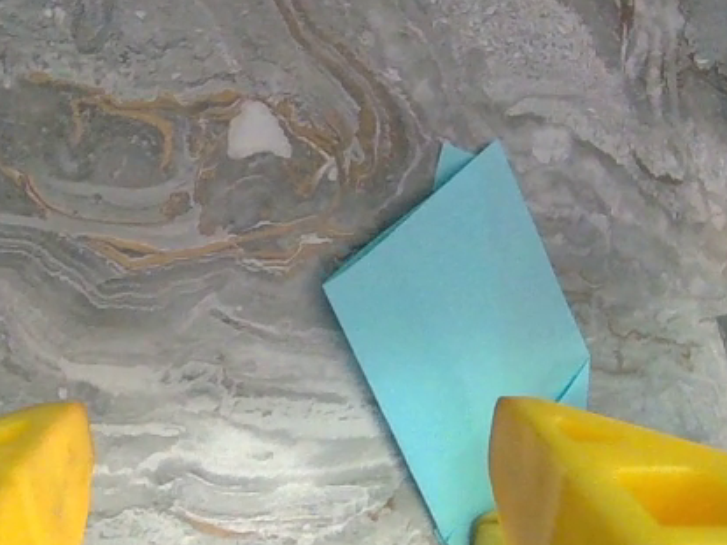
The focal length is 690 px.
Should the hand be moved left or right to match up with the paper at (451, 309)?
right
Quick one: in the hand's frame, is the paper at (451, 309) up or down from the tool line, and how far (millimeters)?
down 73
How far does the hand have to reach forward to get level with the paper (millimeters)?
130
